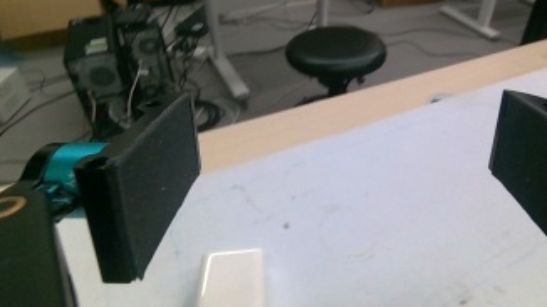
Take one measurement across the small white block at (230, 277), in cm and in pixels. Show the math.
True size: about 4.3 cm
Opposite edges: (202, 277), (264, 277)
Size in the image = 264 - 202 = 62 px
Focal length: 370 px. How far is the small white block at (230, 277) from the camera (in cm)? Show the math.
Depth = focal length * true size / size in the image = 370 * 4.3 / 62 = 25.7 cm
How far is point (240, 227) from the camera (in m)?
0.321
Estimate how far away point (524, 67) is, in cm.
57.8
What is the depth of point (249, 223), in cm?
32.4
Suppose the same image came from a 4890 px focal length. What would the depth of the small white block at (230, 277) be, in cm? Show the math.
Depth = focal length * true size / size in the image = 4890 * 4.3 / 62 = 339.1 cm
